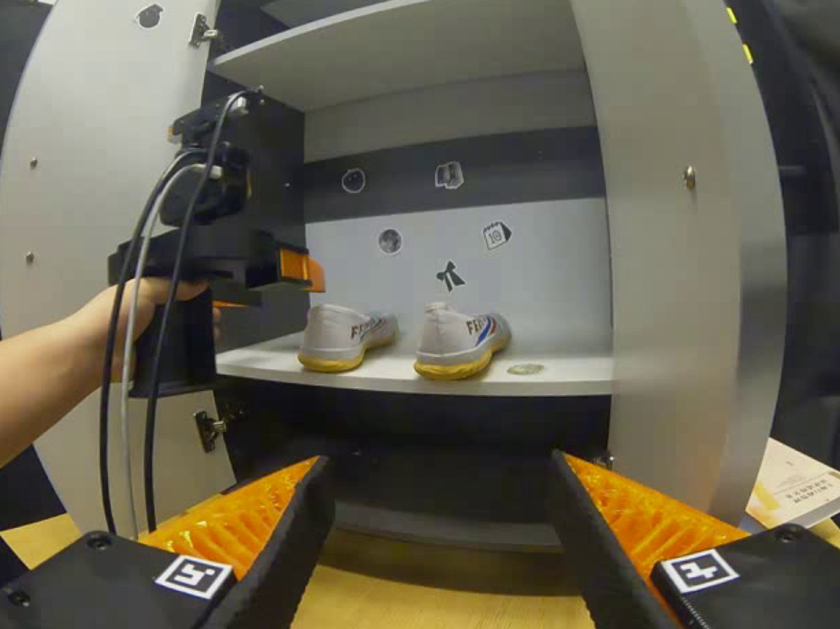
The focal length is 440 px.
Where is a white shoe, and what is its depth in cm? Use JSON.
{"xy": [463, 339], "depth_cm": 38.7}
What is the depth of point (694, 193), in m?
0.125
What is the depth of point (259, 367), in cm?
45.3
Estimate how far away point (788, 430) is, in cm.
71.3
